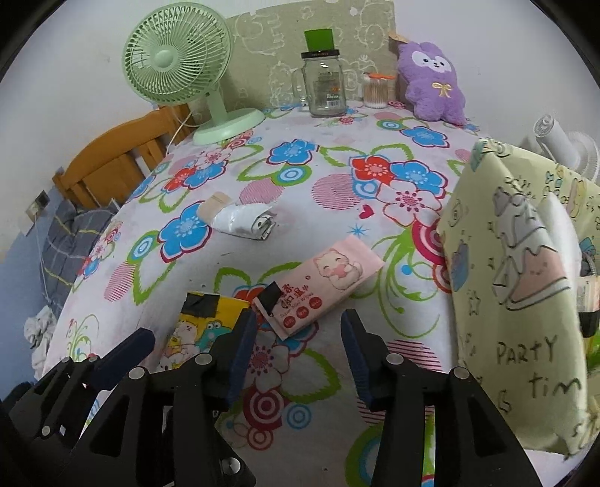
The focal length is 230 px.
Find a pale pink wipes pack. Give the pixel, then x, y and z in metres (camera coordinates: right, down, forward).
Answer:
(326, 279), at (0.020, 0.016, 0.158)

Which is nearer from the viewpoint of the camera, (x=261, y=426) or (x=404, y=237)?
(x=261, y=426)

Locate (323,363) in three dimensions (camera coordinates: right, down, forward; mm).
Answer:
(15, 66, 132)

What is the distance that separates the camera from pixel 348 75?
1.345ft

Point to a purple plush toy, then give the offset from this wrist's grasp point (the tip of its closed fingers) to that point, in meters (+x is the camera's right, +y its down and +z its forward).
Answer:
(431,82), offset (0.254, -0.369, 0.162)

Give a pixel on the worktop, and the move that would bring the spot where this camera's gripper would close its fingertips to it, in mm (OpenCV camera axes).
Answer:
[330,240], offset (26, -50, 62)

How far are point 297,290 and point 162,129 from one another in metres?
0.652

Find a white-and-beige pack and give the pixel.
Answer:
(240, 217)

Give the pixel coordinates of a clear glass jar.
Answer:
[324, 86]

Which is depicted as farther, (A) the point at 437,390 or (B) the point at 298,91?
(B) the point at 298,91

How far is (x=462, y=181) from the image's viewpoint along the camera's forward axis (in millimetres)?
113

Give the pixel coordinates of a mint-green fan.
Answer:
(176, 64)

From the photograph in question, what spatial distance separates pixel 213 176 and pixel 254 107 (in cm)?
33.5

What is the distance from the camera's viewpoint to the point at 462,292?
0.113 meters

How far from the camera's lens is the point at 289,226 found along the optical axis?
21.0 cm

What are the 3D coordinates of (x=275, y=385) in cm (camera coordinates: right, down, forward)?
(-1.4, 8.0, 12.7)

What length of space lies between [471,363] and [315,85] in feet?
1.473

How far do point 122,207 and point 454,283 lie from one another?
480mm

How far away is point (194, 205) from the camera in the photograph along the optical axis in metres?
0.266

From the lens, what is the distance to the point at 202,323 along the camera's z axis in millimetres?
135

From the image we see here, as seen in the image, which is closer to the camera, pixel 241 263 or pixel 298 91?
pixel 241 263

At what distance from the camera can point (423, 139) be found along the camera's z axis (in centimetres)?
28.9

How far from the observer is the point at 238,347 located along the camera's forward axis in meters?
0.086
